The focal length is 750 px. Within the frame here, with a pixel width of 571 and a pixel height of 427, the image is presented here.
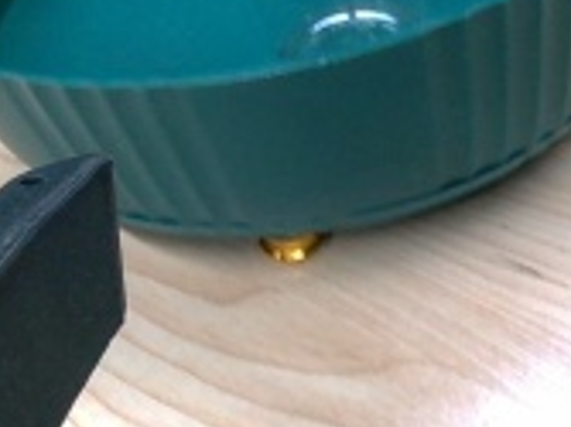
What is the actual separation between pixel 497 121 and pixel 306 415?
0.313 feet

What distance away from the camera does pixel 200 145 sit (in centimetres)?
18.7

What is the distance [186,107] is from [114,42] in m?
0.137

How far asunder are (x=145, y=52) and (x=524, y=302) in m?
0.170

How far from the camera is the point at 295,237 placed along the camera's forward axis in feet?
0.796

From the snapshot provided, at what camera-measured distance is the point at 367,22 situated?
0.219 meters

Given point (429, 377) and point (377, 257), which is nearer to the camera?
point (429, 377)

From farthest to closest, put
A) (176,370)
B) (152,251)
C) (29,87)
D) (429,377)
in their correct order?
1. (152,251)
2. (176,370)
3. (429,377)
4. (29,87)

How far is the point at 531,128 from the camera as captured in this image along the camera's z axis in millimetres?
204

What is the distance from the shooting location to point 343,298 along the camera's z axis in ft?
0.761

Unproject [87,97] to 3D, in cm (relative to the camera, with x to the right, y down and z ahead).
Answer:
(-4.7, -2.8, 18.2)

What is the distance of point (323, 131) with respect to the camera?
182 mm

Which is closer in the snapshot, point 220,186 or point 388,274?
point 220,186

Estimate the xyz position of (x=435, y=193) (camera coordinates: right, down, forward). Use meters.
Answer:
(0.043, -0.006, 0.210)

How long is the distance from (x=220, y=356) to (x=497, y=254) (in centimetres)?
9.0

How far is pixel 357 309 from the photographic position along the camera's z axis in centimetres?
22.8

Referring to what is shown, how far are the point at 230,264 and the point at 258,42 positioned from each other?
88 mm

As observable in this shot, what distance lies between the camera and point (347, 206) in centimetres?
20.7

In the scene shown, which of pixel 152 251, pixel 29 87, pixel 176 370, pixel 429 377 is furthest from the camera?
pixel 152 251

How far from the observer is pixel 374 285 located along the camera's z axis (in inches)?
9.14

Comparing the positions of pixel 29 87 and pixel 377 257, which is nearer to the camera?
pixel 29 87

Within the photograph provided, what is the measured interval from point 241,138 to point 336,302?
0.236 ft

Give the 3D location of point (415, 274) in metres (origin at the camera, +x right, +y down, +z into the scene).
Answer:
(0.041, 0.019, 0.231)
